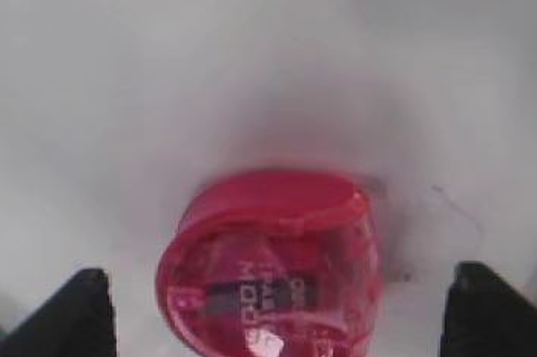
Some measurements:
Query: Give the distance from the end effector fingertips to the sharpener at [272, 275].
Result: 0.5 inches
